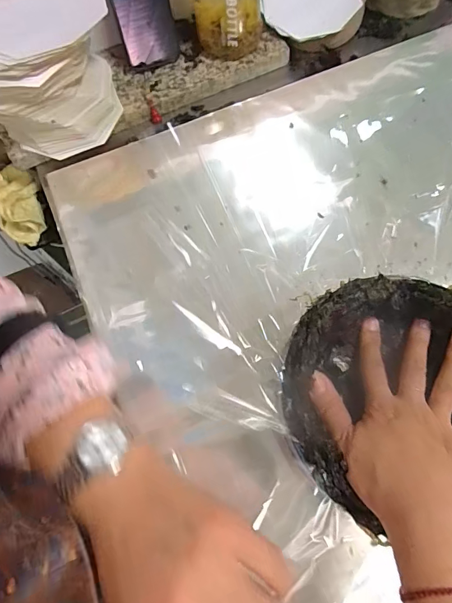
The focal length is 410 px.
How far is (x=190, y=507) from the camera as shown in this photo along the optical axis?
0.732 ft

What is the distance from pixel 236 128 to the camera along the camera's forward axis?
0.547 meters

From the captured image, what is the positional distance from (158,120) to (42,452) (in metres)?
0.451

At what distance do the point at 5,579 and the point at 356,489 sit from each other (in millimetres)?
203

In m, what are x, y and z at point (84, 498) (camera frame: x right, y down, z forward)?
(-0.080, 0.111, 0.243)

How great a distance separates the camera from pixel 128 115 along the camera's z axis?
0.545 meters

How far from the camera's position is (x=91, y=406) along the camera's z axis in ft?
0.865

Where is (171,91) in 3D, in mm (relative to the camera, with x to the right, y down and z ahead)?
(-74, -286, 545)

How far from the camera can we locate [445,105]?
508mm

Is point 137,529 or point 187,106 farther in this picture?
point 187,106

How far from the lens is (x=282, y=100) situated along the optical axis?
0.528m

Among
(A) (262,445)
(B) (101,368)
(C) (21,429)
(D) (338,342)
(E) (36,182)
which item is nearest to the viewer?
(C) (21,429)

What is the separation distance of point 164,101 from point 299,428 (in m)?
0.461

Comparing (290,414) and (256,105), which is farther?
(256,105)

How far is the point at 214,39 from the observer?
0.544m

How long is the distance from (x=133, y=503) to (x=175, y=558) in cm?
3.9

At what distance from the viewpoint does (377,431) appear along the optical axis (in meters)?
0.290

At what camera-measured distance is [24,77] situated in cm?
42.1

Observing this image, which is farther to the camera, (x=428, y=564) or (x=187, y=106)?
(x=187, y=106)

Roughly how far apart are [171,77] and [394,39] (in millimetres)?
333

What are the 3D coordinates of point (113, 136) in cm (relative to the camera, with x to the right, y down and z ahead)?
(-15.1, -22.3, 54.5)

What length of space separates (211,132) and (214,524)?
0.481m

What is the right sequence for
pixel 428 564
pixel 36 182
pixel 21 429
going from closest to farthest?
pixel 428 564 → pixel 21 429 → pixel 36 182
